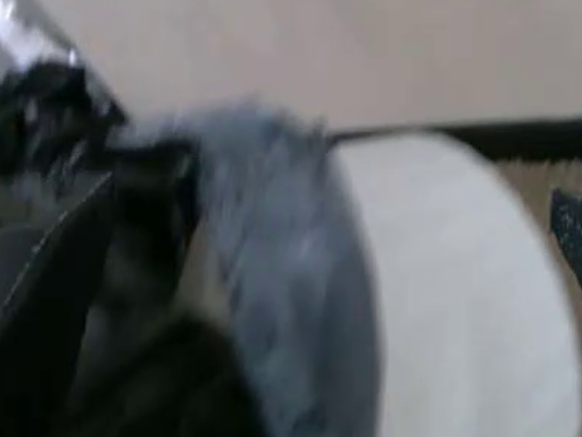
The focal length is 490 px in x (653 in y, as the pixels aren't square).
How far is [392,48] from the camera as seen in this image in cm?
59.2

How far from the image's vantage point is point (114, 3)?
2.409 feet

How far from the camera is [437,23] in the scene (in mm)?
542

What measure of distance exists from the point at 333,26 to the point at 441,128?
0.181 metres

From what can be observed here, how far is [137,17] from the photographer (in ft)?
2.421

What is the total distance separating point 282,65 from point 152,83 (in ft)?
0.957

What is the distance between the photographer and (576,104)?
0.548 metres

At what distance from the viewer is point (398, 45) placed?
0.585m

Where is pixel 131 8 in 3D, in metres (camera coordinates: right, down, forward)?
(-0.249, -0.243, 0.726)

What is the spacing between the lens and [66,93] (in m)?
1.003

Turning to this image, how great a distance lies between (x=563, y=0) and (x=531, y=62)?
0.071 metres

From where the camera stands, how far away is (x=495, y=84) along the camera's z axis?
571 mm

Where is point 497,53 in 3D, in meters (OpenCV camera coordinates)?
(0.229, -0.138, 0.541)

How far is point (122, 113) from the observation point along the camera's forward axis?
983mm

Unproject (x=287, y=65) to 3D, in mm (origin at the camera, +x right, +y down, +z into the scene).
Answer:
(-7, -164, 685)
